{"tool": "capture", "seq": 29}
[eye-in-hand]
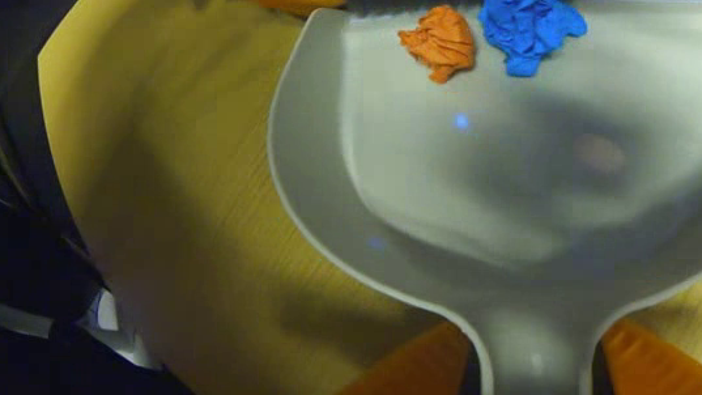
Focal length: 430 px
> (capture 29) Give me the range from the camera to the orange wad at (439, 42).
The camera is 16.2 centimetres from the orange wad at (439, 42).
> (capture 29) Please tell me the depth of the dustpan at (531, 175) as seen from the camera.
14.4 centimetres, roughly.
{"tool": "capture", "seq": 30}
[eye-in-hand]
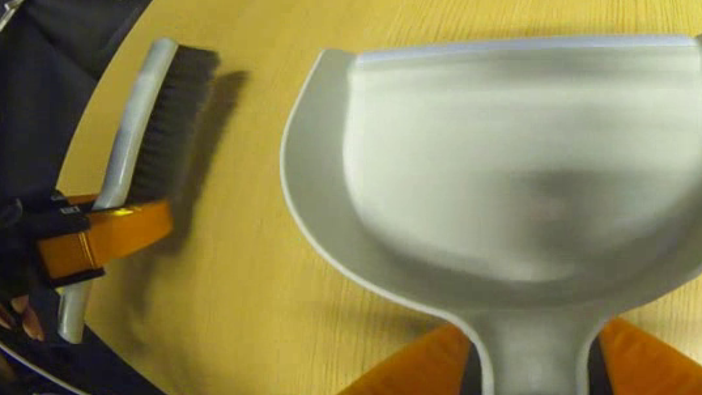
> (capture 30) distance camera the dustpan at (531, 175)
It's 14.8 centimetres away.
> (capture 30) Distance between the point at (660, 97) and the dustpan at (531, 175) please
~6.5 centimetres
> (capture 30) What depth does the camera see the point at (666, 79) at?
I'd say 12.5 centimetres.
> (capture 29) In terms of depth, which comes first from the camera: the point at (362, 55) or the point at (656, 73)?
The nearer one is the point at (656, 73).
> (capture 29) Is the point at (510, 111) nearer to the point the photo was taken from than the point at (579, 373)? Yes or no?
no
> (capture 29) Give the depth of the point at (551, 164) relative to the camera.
Roughly 14.1 centimetres.
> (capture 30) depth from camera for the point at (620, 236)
12.5 centimetres, roughly.
